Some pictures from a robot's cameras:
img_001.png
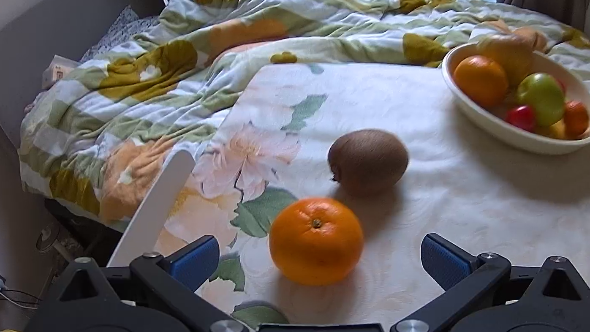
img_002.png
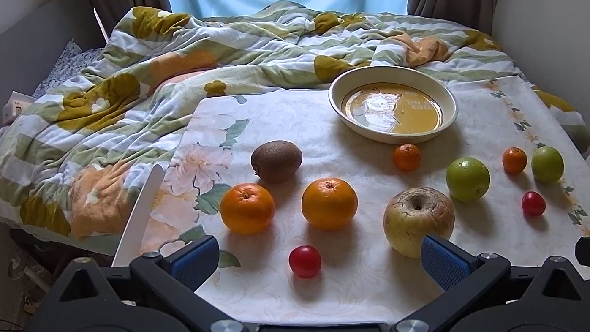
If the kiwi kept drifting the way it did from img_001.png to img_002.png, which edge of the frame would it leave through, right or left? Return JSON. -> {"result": "left"}
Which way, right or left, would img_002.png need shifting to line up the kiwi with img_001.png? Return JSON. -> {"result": "right"}
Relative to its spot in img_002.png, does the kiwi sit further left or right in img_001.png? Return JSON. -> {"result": "right"}
